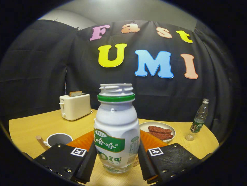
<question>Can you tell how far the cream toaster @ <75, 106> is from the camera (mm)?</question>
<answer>Approximately 441 mm</answer>
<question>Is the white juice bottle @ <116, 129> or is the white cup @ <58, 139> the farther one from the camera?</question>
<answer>The white cup</answer>
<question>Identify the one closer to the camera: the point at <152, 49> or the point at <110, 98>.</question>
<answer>The point at <110, 98></answer>
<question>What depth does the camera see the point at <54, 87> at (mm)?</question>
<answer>Approximately 803 mm</answer>
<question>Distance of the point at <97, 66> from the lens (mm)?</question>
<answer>Approximately 821 mm</answer>
